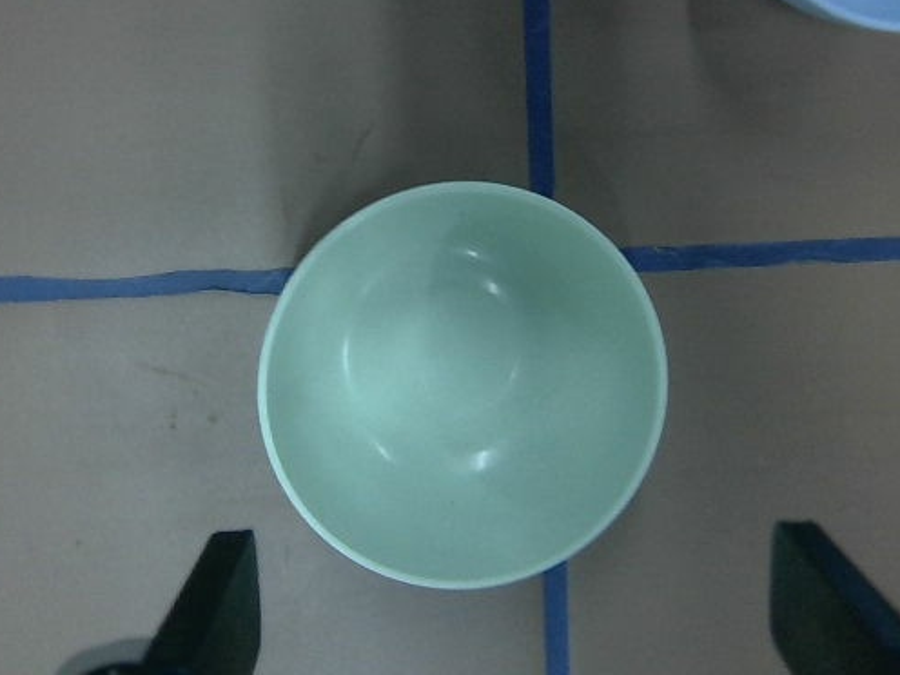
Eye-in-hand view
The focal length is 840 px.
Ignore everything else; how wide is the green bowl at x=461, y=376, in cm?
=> About 13.2 centimeters.
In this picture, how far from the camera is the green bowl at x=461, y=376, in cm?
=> About 32.3 centimeters.
